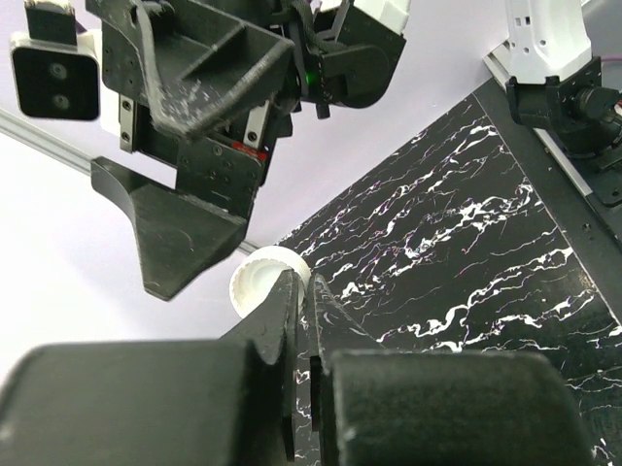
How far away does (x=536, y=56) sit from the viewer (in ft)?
1.266

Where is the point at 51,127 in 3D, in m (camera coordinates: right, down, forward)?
(-0.545, -0.227, 0.781)

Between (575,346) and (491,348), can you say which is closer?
(575,346)

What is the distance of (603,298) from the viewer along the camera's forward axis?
1.353ft

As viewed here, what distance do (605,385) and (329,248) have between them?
52.7 centimetres

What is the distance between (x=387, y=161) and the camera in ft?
2.634

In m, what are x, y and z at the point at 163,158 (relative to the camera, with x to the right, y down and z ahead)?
(-0.093, -0.049, 0.237)

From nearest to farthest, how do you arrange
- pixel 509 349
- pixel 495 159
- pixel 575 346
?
pixel 575 346 → pixel 509 349 → pixel 495 159

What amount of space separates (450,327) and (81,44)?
0.510 meters

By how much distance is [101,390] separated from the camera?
0.033 m

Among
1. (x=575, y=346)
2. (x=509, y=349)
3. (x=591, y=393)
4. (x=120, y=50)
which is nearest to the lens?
(x=120, y=50)

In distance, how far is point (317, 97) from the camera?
0.883ft

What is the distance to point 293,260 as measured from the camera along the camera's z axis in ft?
0.465

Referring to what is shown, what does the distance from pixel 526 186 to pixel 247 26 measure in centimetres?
49.8

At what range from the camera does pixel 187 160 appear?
0.713 feet

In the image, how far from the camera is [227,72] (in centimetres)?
15.3

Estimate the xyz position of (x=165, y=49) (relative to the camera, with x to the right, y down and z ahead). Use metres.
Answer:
(-0.059, -0.076, 0.152)

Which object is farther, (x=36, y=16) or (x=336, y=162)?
(x=336, y=162)

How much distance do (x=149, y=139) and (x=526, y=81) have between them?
39.9 centimetres

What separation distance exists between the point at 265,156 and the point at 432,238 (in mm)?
469

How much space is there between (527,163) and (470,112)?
17.6cm

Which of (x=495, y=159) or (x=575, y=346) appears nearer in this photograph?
(x=575, y=346)

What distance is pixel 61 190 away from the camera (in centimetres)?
78.8
